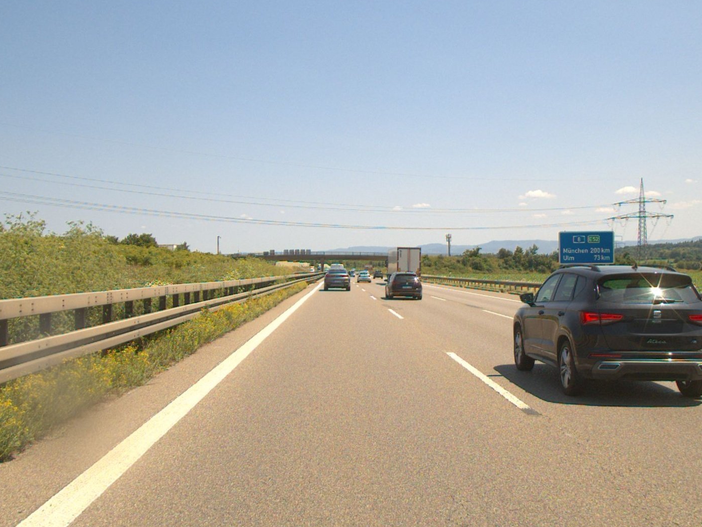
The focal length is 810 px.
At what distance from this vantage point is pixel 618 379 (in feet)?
27.7

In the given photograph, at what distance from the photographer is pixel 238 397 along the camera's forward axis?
9.67 m

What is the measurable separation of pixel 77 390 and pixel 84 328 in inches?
107

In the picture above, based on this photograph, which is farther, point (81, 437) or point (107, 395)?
point (107, 395)

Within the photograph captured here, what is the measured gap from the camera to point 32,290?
948 centimetres

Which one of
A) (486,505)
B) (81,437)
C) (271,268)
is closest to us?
(486,505)

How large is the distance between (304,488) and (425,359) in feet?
27.8

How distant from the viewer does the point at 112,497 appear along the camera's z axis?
5.39 m

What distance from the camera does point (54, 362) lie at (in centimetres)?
873

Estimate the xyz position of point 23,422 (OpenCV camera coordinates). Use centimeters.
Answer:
(-263, 122, 655)

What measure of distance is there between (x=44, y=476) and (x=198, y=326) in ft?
32.4

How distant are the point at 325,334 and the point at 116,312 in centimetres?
664

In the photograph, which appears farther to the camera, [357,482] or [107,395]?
[107,395]

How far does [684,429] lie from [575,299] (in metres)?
3.05

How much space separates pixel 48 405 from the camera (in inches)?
293

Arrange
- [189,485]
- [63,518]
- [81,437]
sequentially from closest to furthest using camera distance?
[63,518] < [189,485] < [81,437]

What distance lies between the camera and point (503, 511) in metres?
5.14

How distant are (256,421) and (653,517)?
423 centimetres

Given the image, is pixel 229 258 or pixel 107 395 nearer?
pixel 107 395

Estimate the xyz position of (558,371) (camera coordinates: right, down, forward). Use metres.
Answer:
(2.87, 1.42, 11.20)

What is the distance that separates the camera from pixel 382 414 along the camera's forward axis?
8.66m

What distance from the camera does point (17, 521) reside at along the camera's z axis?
4.87 m

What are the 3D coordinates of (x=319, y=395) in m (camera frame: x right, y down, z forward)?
(-0.38, 1.52, 9.77)
